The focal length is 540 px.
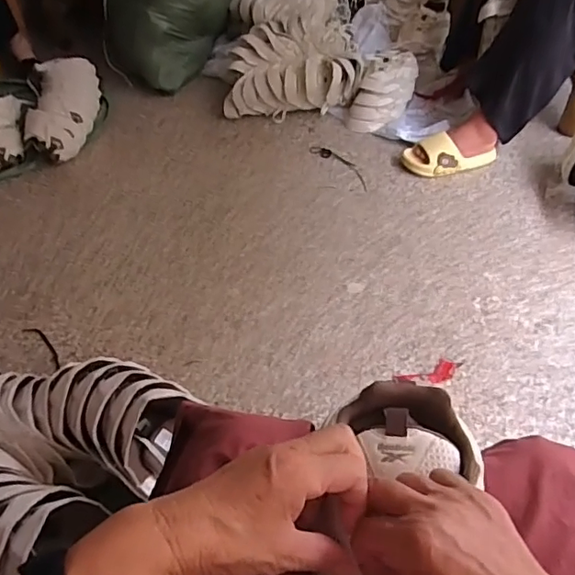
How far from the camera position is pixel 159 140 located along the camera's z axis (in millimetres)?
1488

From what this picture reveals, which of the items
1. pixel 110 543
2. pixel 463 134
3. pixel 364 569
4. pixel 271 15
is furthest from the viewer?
pixel 271 15

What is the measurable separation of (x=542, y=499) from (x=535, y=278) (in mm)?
828

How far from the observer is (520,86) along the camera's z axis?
128.0 centimetres

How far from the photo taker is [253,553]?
0.29 meters

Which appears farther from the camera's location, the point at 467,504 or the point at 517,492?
the point at 517,492

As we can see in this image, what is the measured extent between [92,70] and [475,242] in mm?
1210

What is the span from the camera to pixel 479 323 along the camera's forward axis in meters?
1.04

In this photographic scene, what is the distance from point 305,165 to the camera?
1.40 meters

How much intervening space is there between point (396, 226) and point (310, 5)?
90.1 centimetres

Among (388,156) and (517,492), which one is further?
(388,156)

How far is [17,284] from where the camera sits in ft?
3.67

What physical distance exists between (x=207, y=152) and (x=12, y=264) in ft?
1.86

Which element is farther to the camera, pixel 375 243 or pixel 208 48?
pixel 208 48

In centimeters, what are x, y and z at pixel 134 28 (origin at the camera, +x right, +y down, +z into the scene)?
(-45.2, -76.7, 158.6)

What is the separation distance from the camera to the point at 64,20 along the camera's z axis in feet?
6.05

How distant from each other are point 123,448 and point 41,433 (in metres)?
0.14

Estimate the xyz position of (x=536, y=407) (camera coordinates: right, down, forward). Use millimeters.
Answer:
(428, 206, 921)

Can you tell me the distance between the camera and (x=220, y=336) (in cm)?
103.5

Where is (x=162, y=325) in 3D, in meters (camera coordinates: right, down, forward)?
(-0.245, 0.075, 1.051)

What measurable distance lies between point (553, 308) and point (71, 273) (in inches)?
39.21

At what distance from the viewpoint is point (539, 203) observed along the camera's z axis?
1.29 m

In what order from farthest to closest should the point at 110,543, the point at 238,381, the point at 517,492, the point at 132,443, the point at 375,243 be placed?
the point at 375,243 → the point at 238,381 → the point at 132,443 → the point at 517,492 → the point at 110,543
